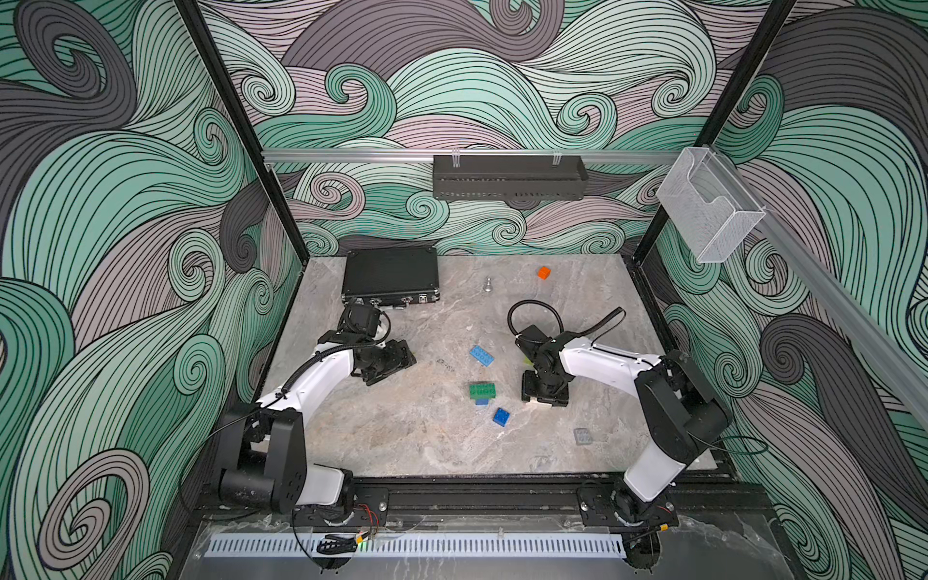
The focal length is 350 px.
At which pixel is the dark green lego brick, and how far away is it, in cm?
(477, 391), 86.6 cm
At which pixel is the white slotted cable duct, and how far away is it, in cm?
(222, 545), 70.9 cm
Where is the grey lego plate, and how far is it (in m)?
(583, 436), 0.831 m
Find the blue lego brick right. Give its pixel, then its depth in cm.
(500, 416), 86.1 cm
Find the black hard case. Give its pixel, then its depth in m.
(415, 277), 1.105 m
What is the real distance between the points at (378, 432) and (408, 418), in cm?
7.8
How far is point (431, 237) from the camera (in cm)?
121.2
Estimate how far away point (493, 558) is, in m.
0.702
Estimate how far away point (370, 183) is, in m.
1.059
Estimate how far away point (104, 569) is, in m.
0.563
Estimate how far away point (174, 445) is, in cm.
70.0
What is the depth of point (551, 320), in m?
1.074
